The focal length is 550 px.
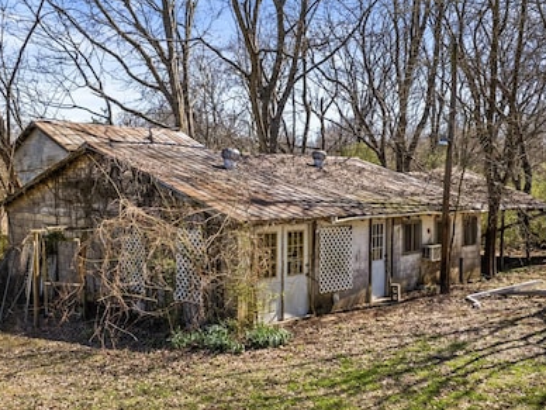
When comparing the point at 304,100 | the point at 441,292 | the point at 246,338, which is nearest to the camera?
the point at 246,338

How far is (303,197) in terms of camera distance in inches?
452

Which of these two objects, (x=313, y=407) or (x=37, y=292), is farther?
(x=37, y=292)

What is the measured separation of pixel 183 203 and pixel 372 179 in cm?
744

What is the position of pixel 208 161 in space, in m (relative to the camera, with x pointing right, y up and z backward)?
(-1.53, 1.04, -13.15)

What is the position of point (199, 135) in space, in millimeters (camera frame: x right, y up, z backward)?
(-4017, 3743, -29901)

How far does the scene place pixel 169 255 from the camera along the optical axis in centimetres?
987

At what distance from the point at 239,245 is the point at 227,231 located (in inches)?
13.1

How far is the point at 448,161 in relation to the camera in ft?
40.8

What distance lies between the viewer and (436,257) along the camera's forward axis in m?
14.3

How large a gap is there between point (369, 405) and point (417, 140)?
687 inches

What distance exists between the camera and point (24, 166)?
19230 millimetres

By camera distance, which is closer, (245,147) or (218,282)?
(218,282)

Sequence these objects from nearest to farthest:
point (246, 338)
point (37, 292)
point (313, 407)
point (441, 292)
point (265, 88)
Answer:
point (313, 407) → point (246, 338) → point (37, 292) → point (441, 292) → point (265, 88)

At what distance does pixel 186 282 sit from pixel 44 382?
296cm

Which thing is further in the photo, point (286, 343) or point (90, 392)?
point (286, 343)

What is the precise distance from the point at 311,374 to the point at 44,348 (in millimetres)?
4778

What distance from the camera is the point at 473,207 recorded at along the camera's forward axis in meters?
15.1

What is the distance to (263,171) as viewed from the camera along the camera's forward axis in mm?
13416

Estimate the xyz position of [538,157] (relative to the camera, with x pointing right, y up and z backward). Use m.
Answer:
(10.63, 1.91, -22.02)

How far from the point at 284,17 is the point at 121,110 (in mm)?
7074

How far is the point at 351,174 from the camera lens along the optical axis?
1580cm

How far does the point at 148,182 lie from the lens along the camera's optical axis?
10.3 metres
